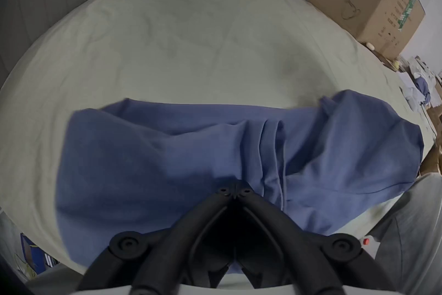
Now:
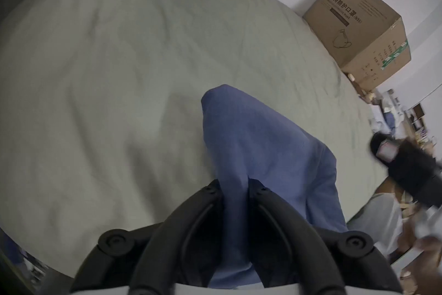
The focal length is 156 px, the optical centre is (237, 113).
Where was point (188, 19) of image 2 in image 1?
[173, 20]
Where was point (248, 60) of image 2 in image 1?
[237, 40]
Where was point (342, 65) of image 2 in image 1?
[357, 35]
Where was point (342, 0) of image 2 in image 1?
out of view
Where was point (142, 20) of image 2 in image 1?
[130, 32]
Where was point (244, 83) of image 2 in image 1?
[230, 60]
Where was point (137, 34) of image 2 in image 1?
[125, 43]
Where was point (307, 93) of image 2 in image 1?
[315, 61]
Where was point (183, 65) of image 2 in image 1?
[164, 56]
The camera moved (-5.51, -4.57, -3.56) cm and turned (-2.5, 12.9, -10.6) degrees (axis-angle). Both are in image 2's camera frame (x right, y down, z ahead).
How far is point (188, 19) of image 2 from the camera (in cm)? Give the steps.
In image 1: (173, 20)
Lens distortion: too large to triangulate
Estimated depth ≈ 27.3 cm
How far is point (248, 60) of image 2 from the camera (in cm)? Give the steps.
In image 1: (237, 40)
Lens distortion: too large to triangulate
Estimated depth ≈ 29.3 cm
